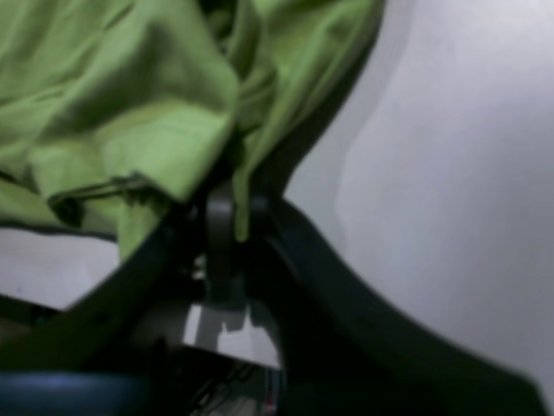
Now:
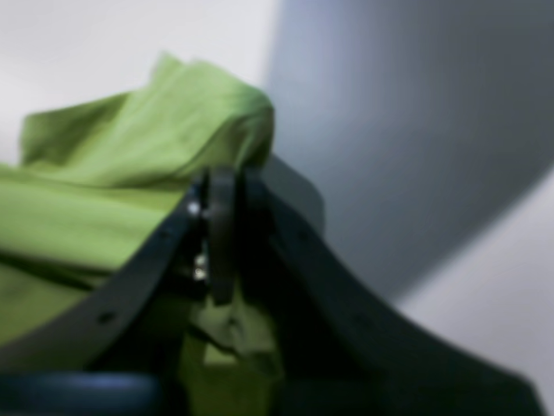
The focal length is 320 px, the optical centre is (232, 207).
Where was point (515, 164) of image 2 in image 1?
out of view
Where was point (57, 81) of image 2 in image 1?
out of view
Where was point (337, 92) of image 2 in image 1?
out of view
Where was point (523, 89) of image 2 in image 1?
out of view
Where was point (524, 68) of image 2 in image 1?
out of view
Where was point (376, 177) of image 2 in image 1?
out of view
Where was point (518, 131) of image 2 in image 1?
out of view
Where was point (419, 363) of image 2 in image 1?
on the gripper
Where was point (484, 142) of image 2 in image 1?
out of view
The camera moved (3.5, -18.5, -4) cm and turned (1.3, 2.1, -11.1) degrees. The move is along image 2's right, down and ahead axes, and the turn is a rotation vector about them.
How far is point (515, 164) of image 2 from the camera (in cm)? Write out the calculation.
Match in image 1: out of view, so can't triangulate
Depth ≈ 12.8 cm
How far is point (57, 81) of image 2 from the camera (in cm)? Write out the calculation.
Match in image 1: out of view, so can't triangulate
Depth ≈ 24.8 cm
